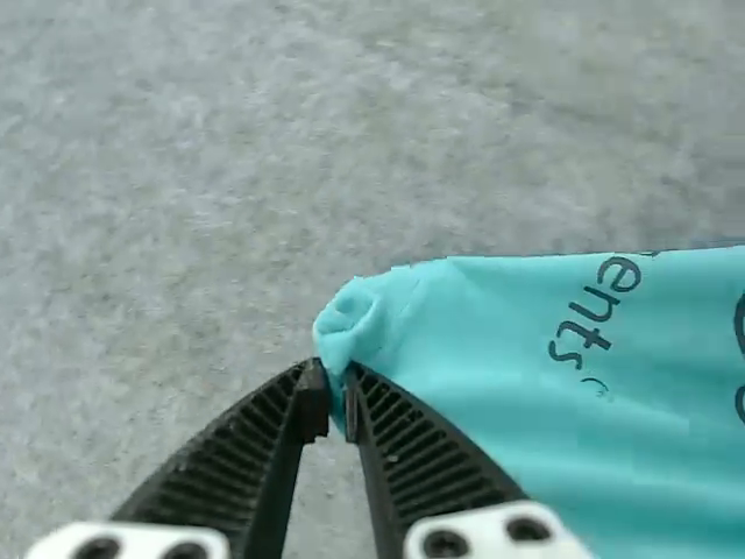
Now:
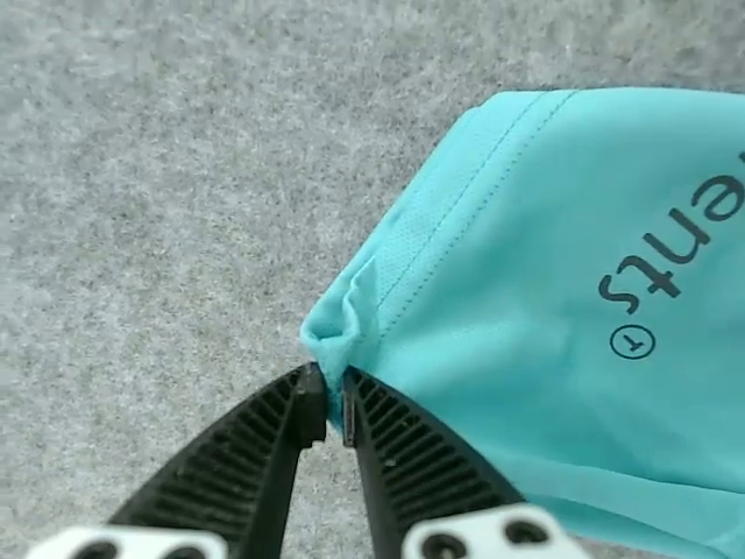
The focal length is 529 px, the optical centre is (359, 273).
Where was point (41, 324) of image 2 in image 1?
[112, 412]
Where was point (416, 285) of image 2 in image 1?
hidden
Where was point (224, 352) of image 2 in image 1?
hidden
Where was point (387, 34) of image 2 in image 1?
[429, 229]
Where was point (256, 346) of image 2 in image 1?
hidden
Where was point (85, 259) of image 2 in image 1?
[162, 364]
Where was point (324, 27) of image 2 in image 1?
[382, 218]
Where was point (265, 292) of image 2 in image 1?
hidden
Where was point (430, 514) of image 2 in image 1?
on the gripper
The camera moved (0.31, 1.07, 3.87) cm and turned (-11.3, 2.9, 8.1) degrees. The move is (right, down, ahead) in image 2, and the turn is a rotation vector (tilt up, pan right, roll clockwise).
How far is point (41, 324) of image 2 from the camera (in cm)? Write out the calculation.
Match in image 1: (112, 412)
Lens distortion: small
With the camera's turn undone = (112, 412) rotated by (11.3, -2.9, -8.1) degrees = (103, 341)
Shift in x = 103 - 41 = 62 px
Pixels from centre = 103 - 359 = -256 px
Depth = (focal length × move right - pixels from centre × move ahead) / shift = (529 × 0.31 - (-256) × 3.87) / 62 = (163.99 - (-990.72)) / 62 = 1154.71 / 62 = 18.6 cm
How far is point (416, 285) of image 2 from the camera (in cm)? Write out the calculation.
Match in image 1: hidden, so can't triangulate
Depth ≈ 14.6 cm
